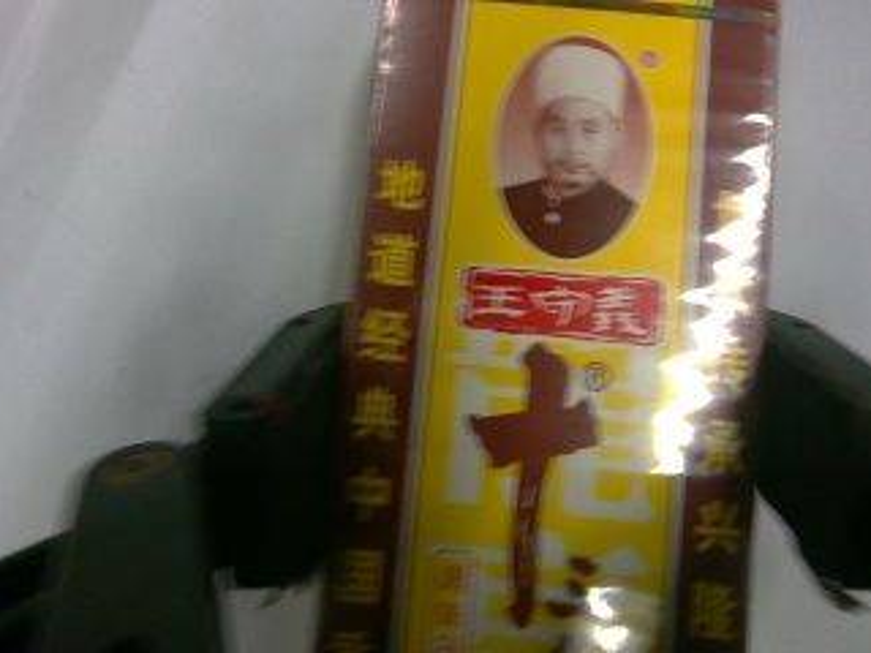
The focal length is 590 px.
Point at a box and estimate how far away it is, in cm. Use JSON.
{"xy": [556, 327], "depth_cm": 8.1}
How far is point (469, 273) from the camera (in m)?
0.082
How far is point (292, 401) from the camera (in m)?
0.066
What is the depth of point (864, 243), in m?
0.107
